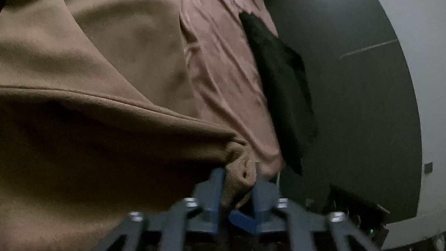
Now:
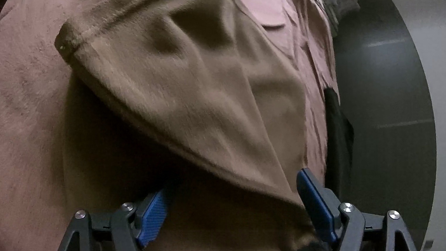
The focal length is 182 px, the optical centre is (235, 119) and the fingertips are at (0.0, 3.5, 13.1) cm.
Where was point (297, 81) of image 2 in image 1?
out of view
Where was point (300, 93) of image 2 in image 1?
[165, 9]
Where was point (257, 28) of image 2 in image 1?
out of view
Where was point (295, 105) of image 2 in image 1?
[157, 21]
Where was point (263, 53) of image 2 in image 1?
out of view
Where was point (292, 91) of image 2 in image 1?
[153, 10]
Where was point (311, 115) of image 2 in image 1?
[213, 37]
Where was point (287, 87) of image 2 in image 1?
[144, 7]
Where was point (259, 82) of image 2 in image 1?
[96, 10]
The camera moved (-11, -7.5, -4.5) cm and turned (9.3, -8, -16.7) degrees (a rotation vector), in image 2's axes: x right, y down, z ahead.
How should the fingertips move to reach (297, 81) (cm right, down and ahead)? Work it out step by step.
Match in image 1: out of view, so can't triangulate
Estimated depth ≈ 24.3 cm
Right of the camera ≈ 8.8 cm
Down from the camera ≈ -5.4 cm
From the fingertips = (right, down, depth) - fingertips = (8.8, -5.4, 24.3) - (0.0, 3.5, 13.1) = (8.8, -8.9, 11.2) cm
Between the fingers? no
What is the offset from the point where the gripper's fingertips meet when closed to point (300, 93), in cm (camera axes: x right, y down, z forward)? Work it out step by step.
Match in image 1: (165, 9)
Lens distortion: too large to triangulate
Estimated depth ≈ 25.0 cm
Right of the camera ≈ 9.4 cm
Down from the camera ≈ -3.8 cm
From the fingertips = (right, down, depth) - fingertips = (9.4, -3.8, 25.0) - (0.0, 3.5, 13.1) = (9.4, -7.3, 11.9) cm
Between the fingers? no
